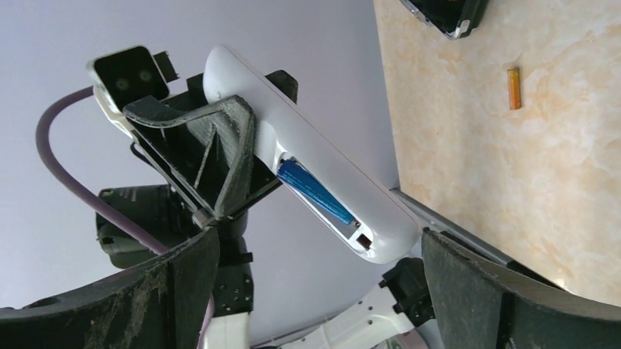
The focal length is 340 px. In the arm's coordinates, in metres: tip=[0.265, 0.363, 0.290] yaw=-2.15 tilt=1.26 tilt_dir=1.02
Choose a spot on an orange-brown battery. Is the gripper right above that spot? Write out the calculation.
Orange-brown battery: at (512, 73)
Where the gripper would land: (358, 223)
Offset right in the image ≈ -0.165 m (as if seen from straight overhead; perspective puts the point's pixel right of the landing spot)
Offset up in the image ≈ -0.067 m (as if seen from straight overhead; perspective puts the point's pixel above the landing spot)
Image right, in the arm's axes = (cos(yaw), sin(yaw)) = (cos(-2.15), sin(-2.15)) = (-0.547, -0.837)
Image up, in the arm's axes = (-sin(yaw), cos(yaw)) = (0.837, -0.547)
Move = offset right × image right + offset up × image up = -0.165 × (-0.547, -0.837) + (-0.067) × (0.837, -0.547) = (0.034, 0.175) m
Goal = tip + move = (0.265, 0.363) + (0.034, 0.175) = (0.299, 0.538) m
Length of the move = √(0.034² + 0.175²) = 0.178 m
Lined up (within 0.02 m)? 0.178 ≥ 0.02, so no
